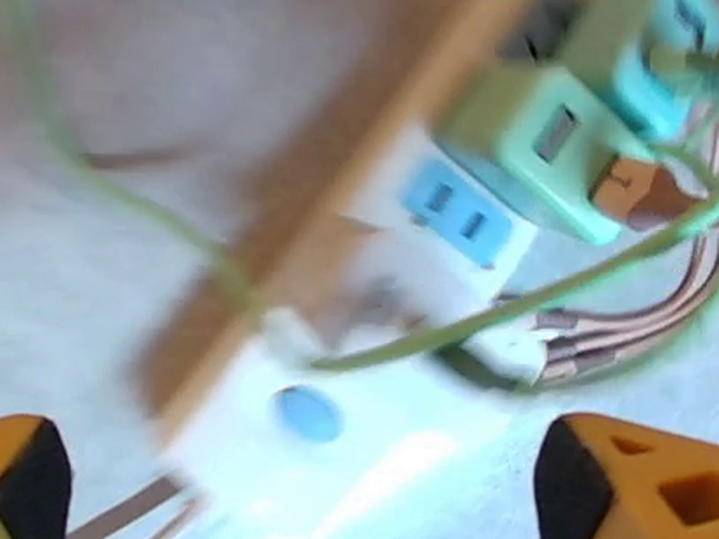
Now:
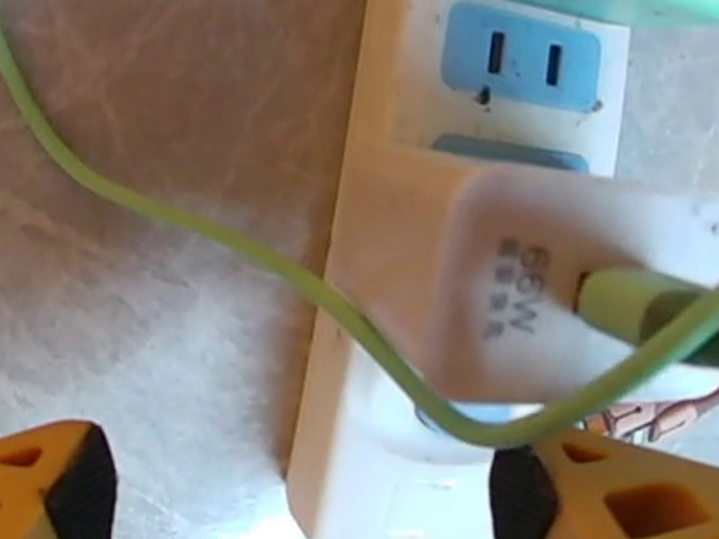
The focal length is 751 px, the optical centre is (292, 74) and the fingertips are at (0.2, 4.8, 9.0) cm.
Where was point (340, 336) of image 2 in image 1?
[244, 335]
